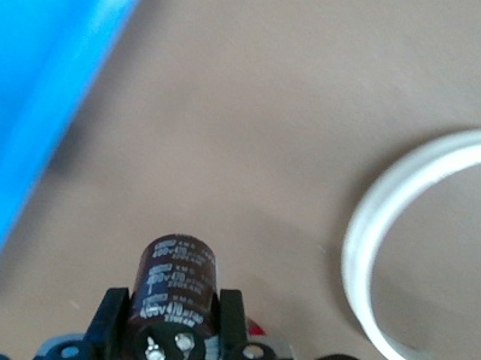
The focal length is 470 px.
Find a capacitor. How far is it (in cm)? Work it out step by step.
Position in the image: (172, 326)
Edges: (131, 310), (216, 310)
Apparent size = 216 − 131 = 85 px
Physical size ≈ 2.6 cm
Depth = focal length × physical size / apparent size = 470 × 2.6 / 85 = 14.4 cm
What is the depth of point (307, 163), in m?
0.278
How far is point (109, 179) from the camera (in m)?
0.277
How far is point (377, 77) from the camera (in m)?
0.266
